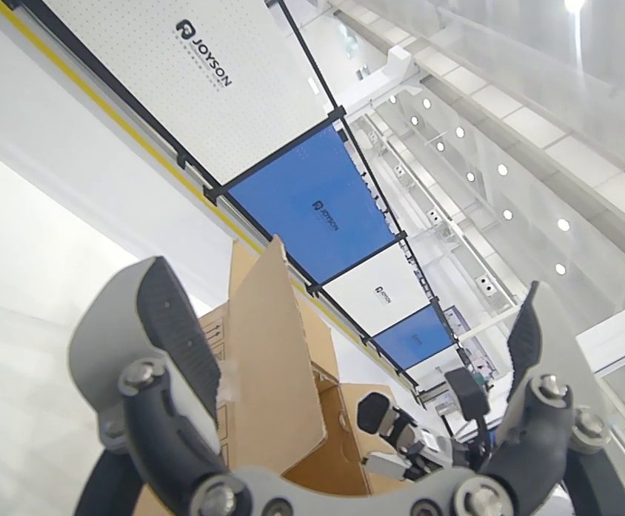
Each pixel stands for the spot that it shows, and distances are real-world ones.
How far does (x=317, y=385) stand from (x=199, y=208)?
2152 mm

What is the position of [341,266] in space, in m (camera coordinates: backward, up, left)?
(-3.694, -0.090, -0.304)

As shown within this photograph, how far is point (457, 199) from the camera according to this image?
926.1cm

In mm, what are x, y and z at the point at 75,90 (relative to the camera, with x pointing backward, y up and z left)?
(-1957, 885, 1251)

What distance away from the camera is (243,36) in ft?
6.934

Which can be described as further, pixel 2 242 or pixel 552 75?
pixel 552 75

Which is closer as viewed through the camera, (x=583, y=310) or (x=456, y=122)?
(x=583, y=310)

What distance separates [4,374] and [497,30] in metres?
10.831

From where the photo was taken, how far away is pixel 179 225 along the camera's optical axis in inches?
86.45

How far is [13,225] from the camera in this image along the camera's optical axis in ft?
1.449

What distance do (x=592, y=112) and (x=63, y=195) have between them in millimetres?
9568

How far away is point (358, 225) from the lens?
3.346 m

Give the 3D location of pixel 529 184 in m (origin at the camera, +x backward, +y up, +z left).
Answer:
(-8.122, 1.815, -5.294)

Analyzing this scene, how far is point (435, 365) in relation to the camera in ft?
19.696

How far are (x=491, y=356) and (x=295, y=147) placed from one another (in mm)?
6937

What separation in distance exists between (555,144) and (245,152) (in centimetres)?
798.3

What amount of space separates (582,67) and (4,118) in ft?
31.281

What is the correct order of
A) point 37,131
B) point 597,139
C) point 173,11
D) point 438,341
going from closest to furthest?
point 37,131 → point 173,11 → point 438,341 → point 597,139

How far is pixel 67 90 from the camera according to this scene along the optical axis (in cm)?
188.4

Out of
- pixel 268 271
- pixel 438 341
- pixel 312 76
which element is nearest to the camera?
pixel 268 271

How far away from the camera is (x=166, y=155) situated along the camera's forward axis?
8.216 ft

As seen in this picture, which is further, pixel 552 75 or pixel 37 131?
pixel 552 75

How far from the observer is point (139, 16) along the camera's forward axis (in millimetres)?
1968
